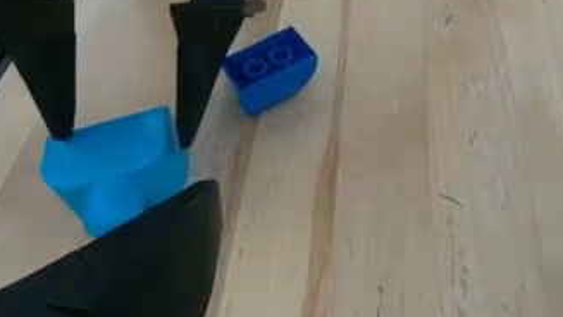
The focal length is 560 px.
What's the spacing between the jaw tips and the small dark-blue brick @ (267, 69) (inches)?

8

